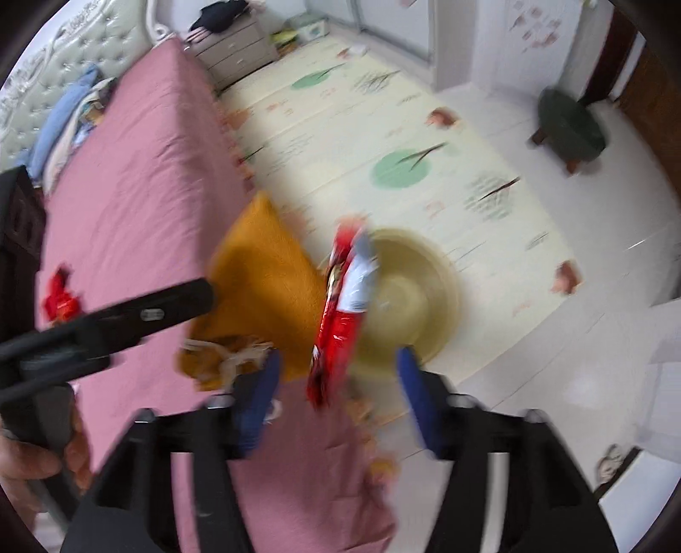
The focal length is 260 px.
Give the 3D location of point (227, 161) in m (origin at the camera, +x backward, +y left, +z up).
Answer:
(-0.584, 0.292, 0.327)

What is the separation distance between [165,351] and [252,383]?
0.258 metres

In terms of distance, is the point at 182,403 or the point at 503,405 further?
the point at 503,405

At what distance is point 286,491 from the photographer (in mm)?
211

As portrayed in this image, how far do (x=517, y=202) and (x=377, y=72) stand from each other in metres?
0.887

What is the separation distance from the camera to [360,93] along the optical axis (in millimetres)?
925

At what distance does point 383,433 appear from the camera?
2.171 feet

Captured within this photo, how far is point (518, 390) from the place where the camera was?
607 millimetres

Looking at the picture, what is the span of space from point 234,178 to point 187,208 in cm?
26.8

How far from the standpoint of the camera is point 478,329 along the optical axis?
0.668 meters

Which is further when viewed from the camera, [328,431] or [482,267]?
[482,267]

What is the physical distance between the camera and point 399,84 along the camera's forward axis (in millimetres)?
899

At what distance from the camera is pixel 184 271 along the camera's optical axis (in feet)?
0.970

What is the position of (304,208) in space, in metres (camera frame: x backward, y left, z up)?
(-0.846, 0.115, 0.258)

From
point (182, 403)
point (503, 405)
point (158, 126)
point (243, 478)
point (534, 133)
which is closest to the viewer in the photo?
point (243, 478)

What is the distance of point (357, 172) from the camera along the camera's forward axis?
840 millimetres

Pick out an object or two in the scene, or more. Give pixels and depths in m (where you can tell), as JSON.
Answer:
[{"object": "bin", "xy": [409, 294], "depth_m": 0.711}, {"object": "pouch", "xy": [264, 289]}, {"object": "red candy packet", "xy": [343, 315]}]

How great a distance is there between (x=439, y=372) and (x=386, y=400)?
0.168m
